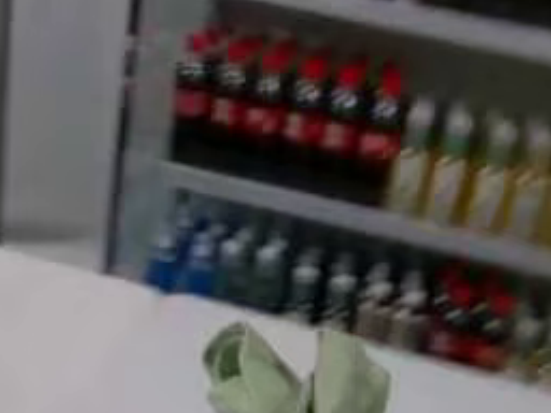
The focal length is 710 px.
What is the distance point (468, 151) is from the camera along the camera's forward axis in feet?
4.334

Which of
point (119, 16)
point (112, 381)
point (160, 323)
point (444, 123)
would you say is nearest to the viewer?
point (112, 381)

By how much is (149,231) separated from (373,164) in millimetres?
528

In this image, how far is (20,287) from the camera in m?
0.617

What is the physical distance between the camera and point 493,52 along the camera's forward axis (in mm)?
1546

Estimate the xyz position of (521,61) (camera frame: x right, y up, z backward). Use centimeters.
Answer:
(51.5, 29.9, -153.9)

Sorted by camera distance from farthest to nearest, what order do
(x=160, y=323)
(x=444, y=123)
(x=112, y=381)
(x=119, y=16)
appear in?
(x=119, y=16), (x=444, y=123), (x=160, y=323), (x=112, y=381)

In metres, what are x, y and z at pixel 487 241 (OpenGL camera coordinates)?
(0.386, -0.067, -1.303)

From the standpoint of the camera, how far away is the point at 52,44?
2013 millimetres

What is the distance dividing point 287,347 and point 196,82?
848 mm

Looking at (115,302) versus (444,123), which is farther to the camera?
(444,123)

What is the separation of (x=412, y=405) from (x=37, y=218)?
1809 mm

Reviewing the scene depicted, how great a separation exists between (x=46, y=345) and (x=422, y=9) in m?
0.941

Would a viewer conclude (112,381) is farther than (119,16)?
No

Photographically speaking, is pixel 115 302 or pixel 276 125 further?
pixel 276 125

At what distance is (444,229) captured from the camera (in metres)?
1.327

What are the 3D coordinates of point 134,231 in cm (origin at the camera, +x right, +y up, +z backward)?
(-31.2, -5.7, -156.7)

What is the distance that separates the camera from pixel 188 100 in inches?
53.80

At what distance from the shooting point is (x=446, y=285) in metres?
1.394

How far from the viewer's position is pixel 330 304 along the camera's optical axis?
4.598 ft

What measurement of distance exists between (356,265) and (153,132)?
0.498 m

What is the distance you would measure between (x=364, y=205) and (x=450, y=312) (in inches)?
10.57

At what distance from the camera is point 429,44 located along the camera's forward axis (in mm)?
1568
